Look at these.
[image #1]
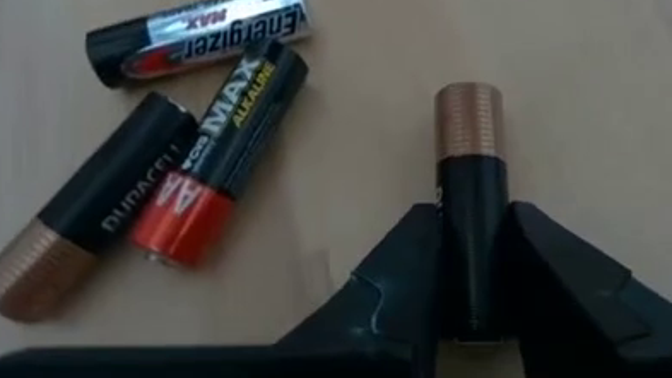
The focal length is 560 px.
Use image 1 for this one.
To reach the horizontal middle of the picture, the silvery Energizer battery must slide right.
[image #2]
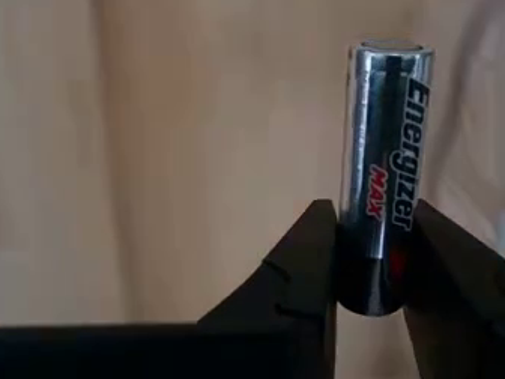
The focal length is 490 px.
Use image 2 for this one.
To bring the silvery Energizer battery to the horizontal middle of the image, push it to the left.
